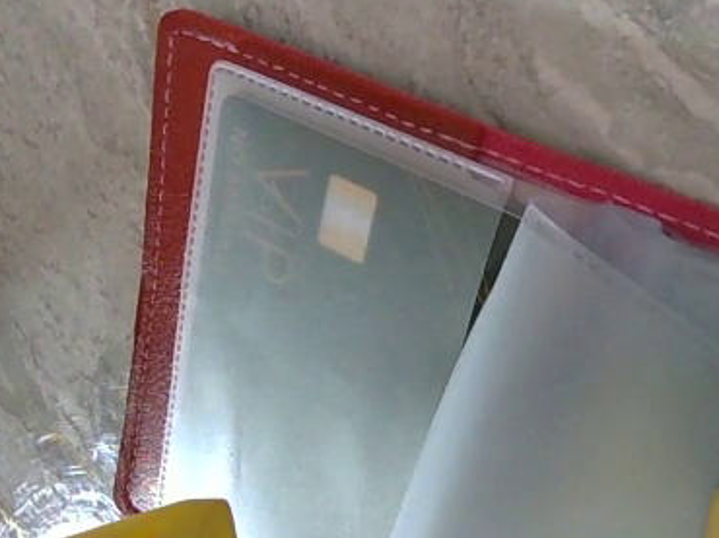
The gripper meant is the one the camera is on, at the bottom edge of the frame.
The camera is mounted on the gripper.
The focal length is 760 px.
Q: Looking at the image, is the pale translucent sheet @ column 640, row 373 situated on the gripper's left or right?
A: Right
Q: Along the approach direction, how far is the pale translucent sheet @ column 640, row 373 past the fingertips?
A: Roughly 1.2 cm
